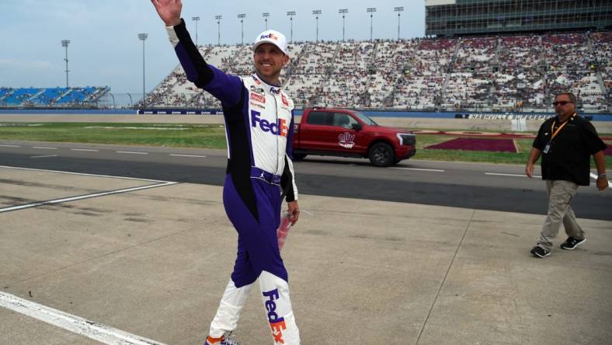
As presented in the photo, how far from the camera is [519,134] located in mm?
29766

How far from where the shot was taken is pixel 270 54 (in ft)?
9.34

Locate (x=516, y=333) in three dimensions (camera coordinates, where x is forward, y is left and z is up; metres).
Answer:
(3.49, -1.53, -1.18)

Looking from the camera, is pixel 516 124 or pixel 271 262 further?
pixel 516 124

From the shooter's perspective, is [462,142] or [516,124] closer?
[462,142]

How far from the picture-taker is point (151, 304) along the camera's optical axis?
3.90 meters

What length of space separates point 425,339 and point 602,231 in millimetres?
4742

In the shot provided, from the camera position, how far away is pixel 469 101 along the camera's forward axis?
46.9 m

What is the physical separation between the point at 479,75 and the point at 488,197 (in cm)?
4590

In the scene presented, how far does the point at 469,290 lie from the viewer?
4.34 m

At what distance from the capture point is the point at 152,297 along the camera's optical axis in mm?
4070

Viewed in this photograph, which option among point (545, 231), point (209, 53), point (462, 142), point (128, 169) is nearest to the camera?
point (545, 231)

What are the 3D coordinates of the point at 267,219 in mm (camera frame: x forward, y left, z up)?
(2691, 216, -264)

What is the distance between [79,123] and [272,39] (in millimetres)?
44586

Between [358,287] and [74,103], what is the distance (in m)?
68.6

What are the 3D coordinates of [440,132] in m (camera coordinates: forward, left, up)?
(31.80, -8.95, 2.66)

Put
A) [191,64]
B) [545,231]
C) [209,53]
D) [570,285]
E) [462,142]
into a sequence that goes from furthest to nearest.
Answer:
[209,53], [462,142], [545,231], [570,285], [191,64]

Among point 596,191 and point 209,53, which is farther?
point 209,53

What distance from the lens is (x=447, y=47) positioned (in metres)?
59.7

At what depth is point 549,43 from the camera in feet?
181

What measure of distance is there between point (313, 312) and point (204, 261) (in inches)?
66.9

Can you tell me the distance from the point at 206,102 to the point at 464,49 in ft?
104

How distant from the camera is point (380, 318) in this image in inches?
145
